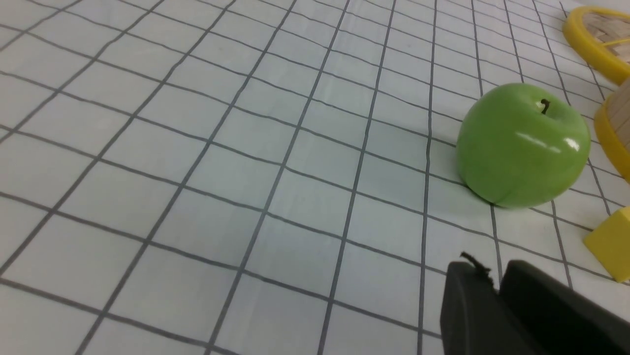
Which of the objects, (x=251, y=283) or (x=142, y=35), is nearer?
(x=251, y=283)

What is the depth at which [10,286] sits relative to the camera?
18.8 centimetres

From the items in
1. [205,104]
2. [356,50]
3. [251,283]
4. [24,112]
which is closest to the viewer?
[251,283]

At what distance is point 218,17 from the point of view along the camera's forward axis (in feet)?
1.202

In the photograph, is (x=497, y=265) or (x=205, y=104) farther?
(x=205, y=104)

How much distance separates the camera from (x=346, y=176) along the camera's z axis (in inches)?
11.17

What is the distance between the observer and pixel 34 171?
0.747ft

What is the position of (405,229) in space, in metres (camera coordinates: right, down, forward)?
(0.053, 0.028, 0.268)

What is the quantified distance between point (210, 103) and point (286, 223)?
0.344ft

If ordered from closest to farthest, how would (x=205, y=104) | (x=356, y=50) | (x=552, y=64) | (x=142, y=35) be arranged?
(x=205, y=104) → (x=142, y=35) → (x=356, y=50) → (x=552, y=64)

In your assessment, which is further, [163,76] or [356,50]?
[356,50]

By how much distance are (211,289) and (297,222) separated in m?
0.062

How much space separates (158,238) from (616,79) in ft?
1.652

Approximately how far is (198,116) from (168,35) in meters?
0.089

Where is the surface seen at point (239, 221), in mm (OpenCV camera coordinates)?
(-42, 21, 240)

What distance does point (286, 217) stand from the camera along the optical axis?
250 millimetres

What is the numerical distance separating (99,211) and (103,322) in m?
0.059

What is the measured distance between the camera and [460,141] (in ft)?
0.971

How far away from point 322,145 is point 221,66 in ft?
0.325

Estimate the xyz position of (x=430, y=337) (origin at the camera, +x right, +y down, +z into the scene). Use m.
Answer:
(0.056, 0.077, 0.223)

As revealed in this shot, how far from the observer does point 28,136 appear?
24.0 cm

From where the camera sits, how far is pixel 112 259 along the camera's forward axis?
0.680 feet

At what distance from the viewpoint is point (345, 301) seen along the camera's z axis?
0.735 feet
